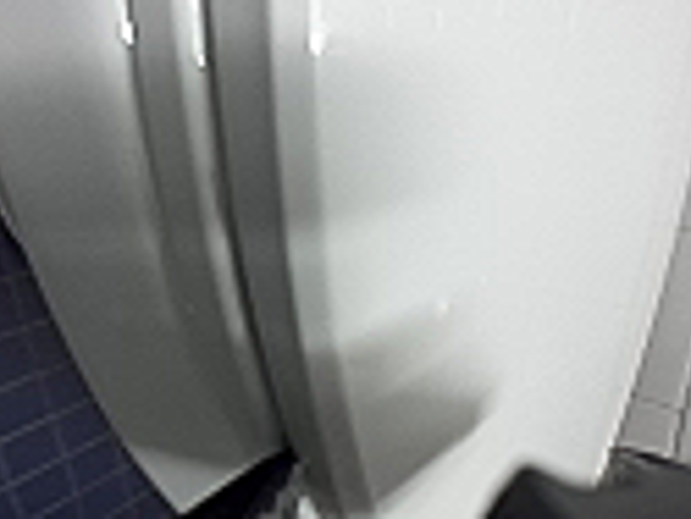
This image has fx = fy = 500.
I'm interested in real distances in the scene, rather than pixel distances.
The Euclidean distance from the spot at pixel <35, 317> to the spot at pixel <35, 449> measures 143 millimeters.
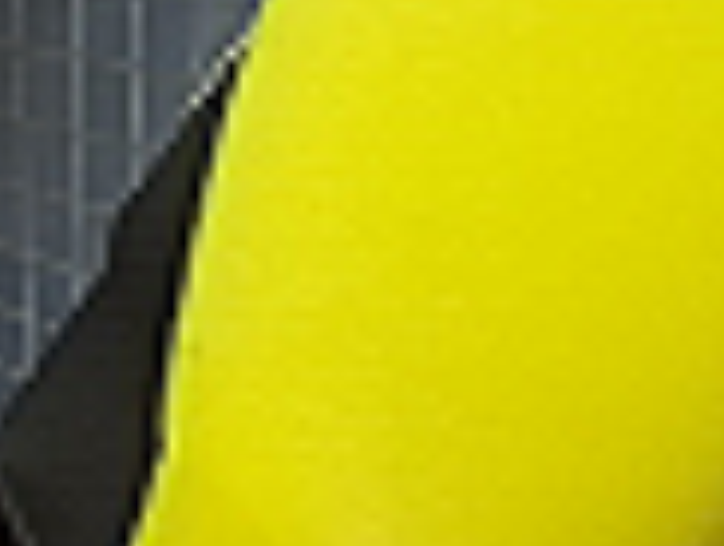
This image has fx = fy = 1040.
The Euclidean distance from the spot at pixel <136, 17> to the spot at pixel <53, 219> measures 168 millimeters.
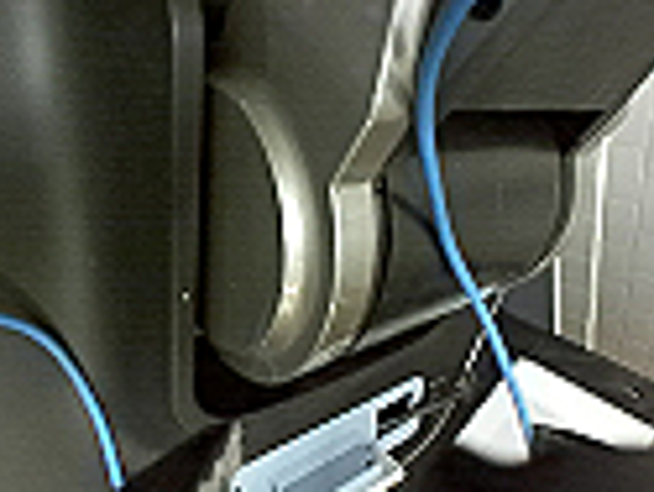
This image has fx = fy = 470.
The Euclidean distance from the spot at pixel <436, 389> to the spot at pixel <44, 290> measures 309 millimeters.
